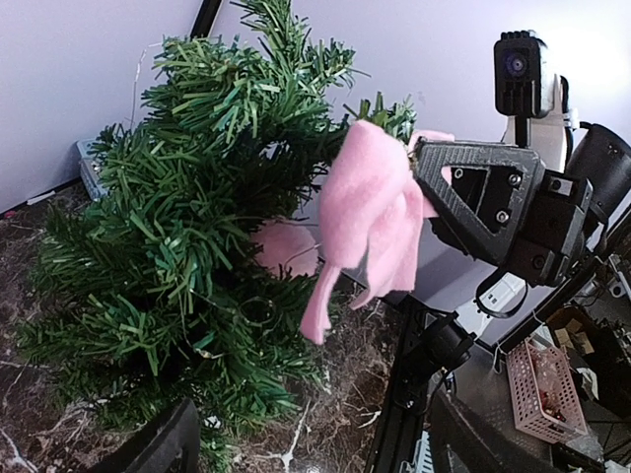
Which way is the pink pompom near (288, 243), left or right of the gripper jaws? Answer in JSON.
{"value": "left"}
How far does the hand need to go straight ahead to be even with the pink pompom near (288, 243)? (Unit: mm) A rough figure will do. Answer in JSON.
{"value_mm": 135}
